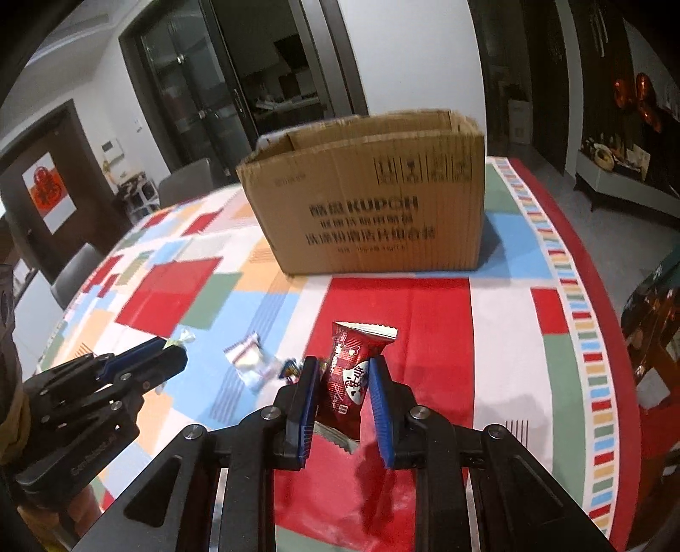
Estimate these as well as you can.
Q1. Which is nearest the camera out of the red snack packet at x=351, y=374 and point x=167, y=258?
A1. red snack packet at x=351, y=374

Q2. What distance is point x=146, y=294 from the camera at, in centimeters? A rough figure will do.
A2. 41

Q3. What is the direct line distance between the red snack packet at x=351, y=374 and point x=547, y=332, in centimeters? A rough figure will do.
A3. 20

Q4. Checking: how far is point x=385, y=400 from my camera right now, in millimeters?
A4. 85

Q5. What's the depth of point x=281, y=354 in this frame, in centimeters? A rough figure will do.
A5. 25

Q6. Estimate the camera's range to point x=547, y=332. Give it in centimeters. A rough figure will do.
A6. 19

